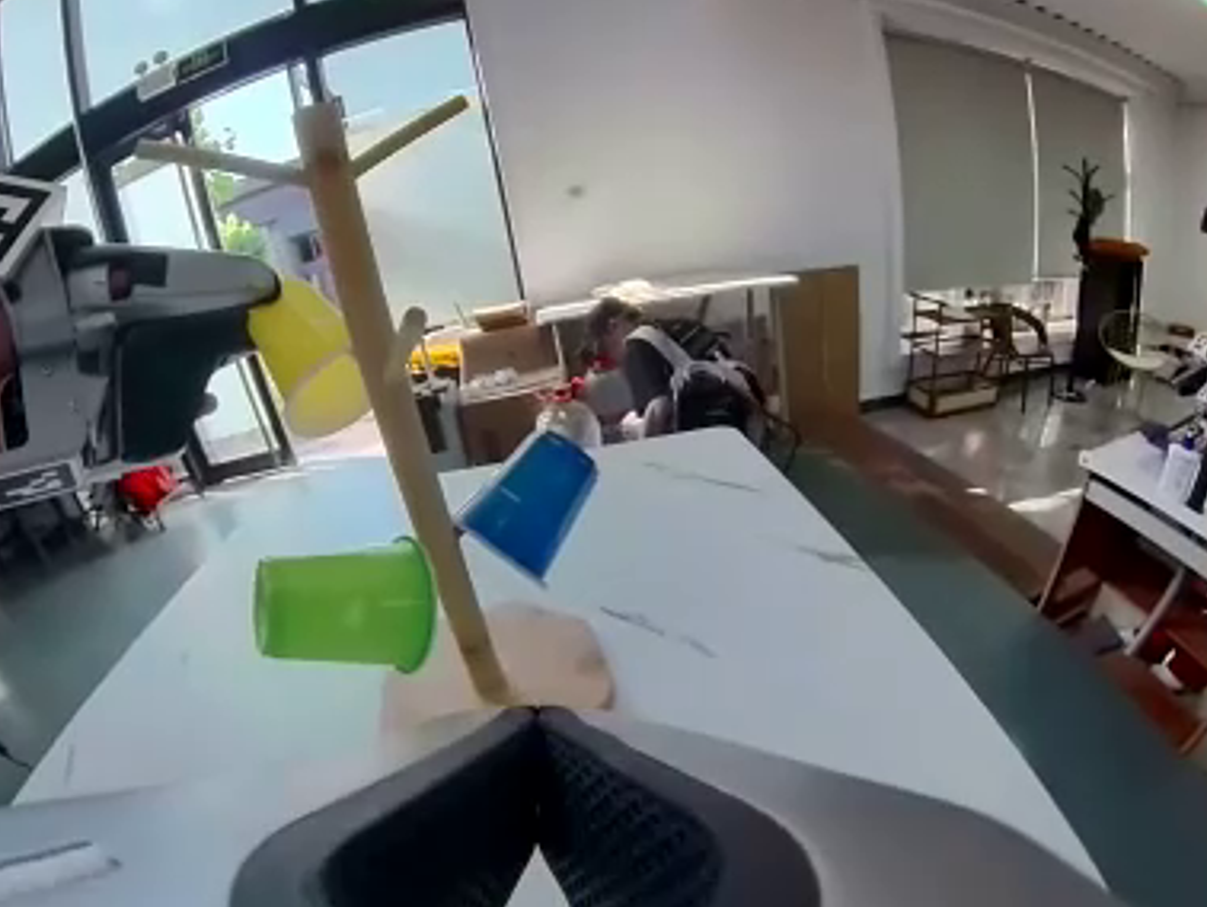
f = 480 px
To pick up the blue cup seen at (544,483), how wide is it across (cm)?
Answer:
5.1 centimetres wide.
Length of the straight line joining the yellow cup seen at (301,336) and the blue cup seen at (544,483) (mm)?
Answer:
I'd say 156 millimetres.
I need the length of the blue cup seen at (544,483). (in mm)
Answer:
It's about 75 millimetres long.
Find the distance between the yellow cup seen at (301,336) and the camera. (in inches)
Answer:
Somewhere near 9.5 inches.
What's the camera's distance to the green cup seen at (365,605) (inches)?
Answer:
Somewhere near 8.3 inches.
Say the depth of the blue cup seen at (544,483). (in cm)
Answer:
Approximately 27.1 centimetres.
